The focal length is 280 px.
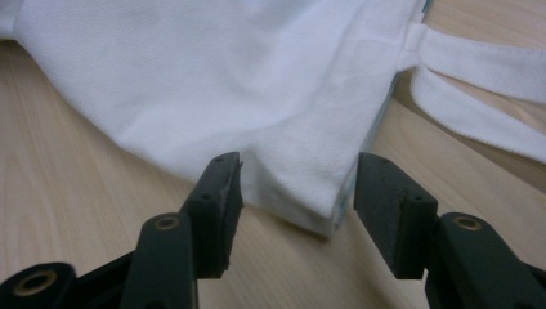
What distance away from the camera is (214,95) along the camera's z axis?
15.9 centimetres

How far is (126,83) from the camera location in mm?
154

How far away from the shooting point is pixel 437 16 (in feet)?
0.555

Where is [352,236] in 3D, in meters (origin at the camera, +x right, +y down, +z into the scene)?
(0.028, 0.029, 0.099)

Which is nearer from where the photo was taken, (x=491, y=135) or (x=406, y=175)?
(x=406, y=175)

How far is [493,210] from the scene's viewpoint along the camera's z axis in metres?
0.112

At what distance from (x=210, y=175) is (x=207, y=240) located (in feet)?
0.065

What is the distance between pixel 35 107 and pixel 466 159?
0.261m

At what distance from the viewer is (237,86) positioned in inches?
6.36

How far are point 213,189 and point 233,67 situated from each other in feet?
0.360

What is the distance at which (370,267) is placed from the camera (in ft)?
0.366

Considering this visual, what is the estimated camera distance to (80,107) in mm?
147

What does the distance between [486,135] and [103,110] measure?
187 mm

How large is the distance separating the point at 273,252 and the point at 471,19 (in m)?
0.174

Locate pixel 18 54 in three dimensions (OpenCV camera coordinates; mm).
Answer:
(-205, -81, 225)

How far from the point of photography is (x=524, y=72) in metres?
0.140

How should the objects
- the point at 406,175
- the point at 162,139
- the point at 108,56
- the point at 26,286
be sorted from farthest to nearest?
1. the point at 108,56
2. the point at 162,139
3. the point at 406,175
4. the point at 26,286

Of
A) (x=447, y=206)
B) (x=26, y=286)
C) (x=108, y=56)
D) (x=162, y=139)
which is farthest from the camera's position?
(x=108, y=56)

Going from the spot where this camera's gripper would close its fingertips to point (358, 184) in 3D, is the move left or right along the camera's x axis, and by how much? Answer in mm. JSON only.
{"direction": "right", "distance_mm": 20}

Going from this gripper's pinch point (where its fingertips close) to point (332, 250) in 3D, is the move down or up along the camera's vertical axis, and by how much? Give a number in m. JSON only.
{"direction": "down", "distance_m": 0.029}

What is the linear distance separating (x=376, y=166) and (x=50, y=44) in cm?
17.9

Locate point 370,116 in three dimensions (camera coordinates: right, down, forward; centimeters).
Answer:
(4.1, -1.6, 11.8)

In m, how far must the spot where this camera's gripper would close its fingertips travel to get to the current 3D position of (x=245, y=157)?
0.020

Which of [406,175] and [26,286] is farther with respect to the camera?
[406,175]

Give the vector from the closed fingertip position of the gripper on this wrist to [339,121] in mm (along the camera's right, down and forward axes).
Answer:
(19, -20, 5)

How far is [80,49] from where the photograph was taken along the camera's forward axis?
6.12 inches
